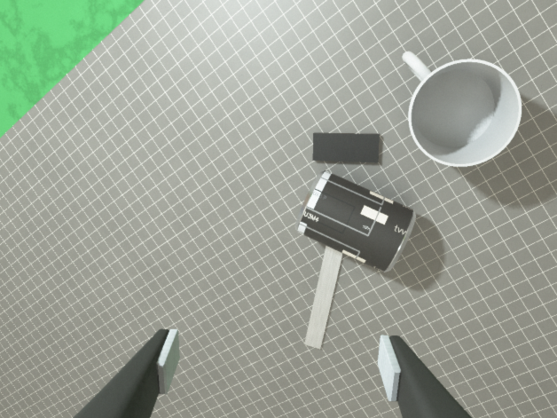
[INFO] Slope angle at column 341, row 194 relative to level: 48°
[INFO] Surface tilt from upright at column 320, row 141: 90°
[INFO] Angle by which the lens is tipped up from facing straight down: 21°
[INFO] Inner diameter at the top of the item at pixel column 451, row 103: 8.5 cm
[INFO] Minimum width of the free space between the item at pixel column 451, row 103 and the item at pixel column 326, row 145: 3.6 cm
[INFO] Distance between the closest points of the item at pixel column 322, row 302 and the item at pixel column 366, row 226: 1.6 cm
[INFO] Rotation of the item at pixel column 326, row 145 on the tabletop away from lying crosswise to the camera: 0°
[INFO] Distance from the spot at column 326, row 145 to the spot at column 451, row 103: 13.4 cm
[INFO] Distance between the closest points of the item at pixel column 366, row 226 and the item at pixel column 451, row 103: 6.2 cm
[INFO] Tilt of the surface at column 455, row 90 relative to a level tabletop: 0°
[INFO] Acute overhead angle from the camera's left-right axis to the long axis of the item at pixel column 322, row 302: 80°
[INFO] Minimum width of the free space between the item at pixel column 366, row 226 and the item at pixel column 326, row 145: 1.5 cm
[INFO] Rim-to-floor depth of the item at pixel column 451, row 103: 8.9 cm
